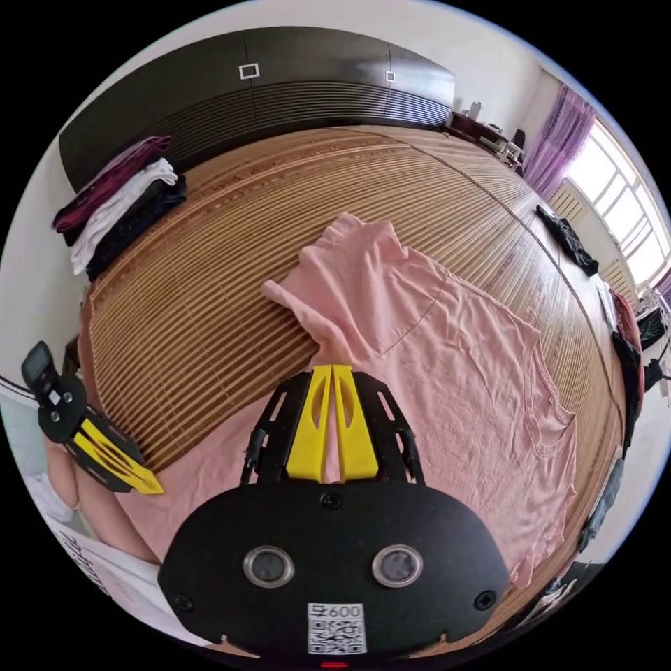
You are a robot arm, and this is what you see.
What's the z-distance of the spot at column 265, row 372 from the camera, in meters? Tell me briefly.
Estimated at 0.211 meters.
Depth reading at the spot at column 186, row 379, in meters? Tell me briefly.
Its depth is about 0.201 meters.
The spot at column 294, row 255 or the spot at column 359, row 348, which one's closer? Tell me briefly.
the spot at column 359, row 348
